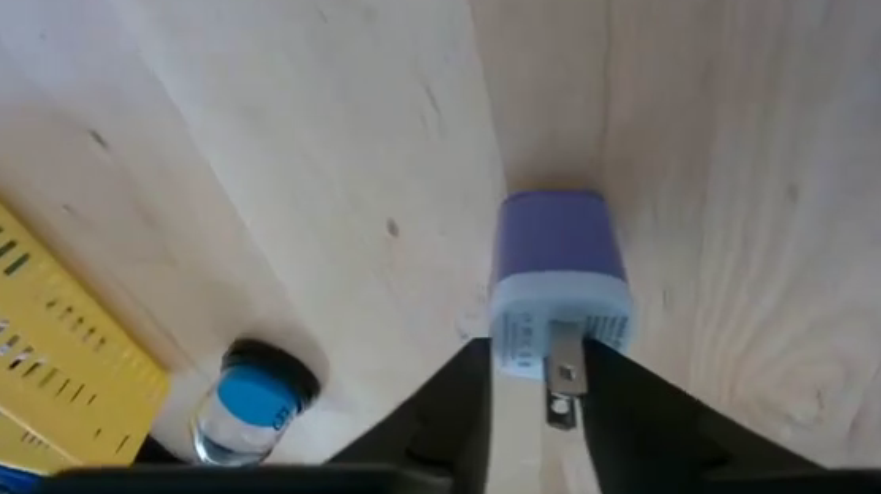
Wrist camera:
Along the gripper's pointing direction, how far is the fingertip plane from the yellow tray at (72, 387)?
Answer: The yellow tray at (72, 387): 0.095 m.
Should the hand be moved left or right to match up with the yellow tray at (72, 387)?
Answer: Left, that's it.
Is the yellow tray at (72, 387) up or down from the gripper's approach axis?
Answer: It's down.
